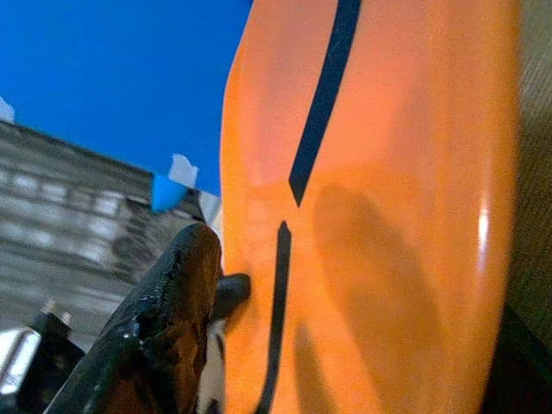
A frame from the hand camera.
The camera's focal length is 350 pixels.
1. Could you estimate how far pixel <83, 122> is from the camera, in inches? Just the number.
15.3
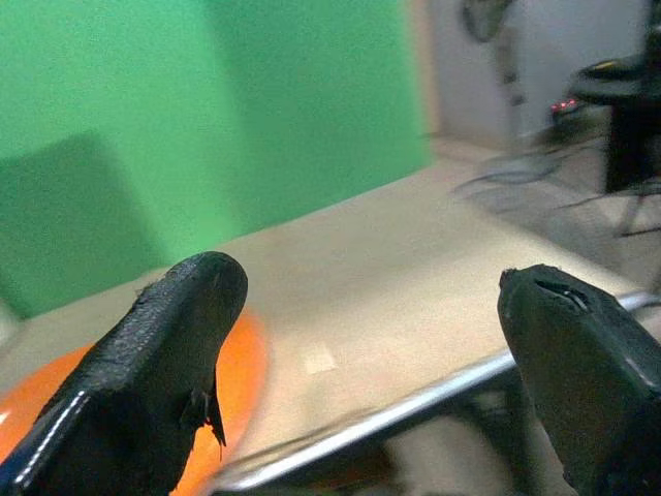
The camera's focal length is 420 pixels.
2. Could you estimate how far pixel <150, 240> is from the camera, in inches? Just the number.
21.8
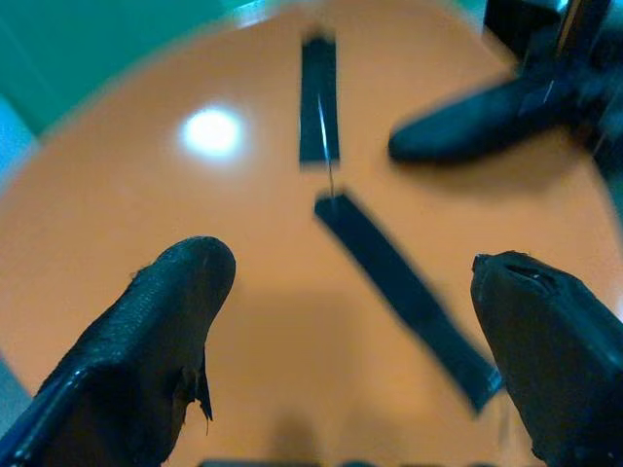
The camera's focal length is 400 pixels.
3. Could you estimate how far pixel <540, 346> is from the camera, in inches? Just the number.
2.9
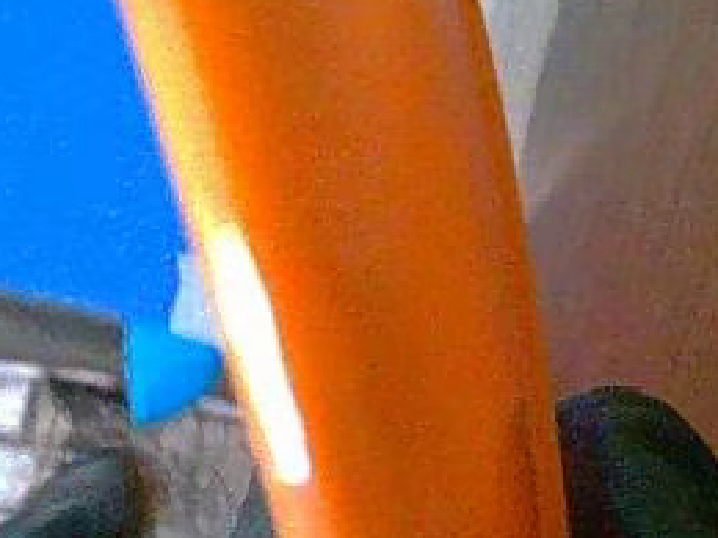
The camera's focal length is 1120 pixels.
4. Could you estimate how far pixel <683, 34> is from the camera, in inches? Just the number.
8.0
